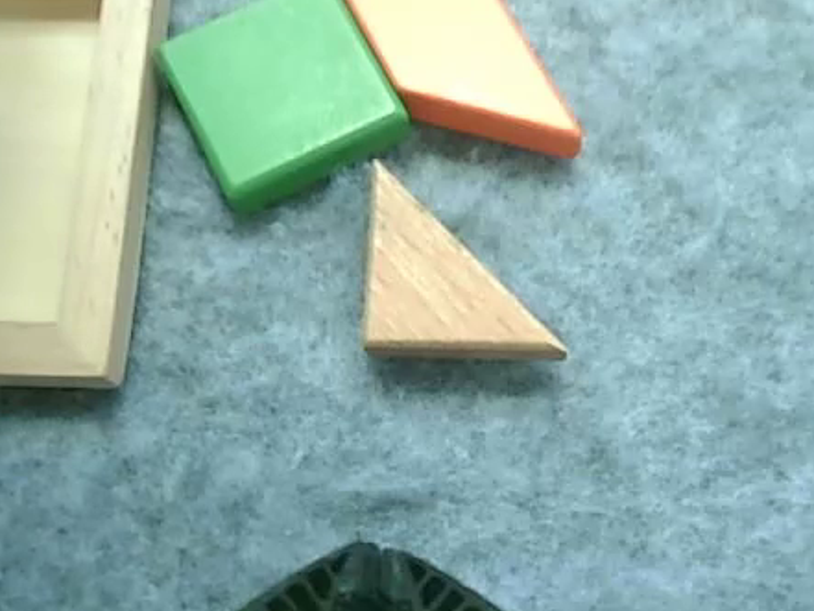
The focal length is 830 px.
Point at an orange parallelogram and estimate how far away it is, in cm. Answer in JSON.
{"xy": [458, 50], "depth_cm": 15.4}
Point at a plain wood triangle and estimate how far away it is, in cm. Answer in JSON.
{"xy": [430, 290], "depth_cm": 14.4}
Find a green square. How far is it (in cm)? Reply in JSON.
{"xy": [285, 87], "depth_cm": 15.3}
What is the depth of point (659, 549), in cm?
14.4
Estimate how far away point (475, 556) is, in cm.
14.4
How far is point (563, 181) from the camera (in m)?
0.16
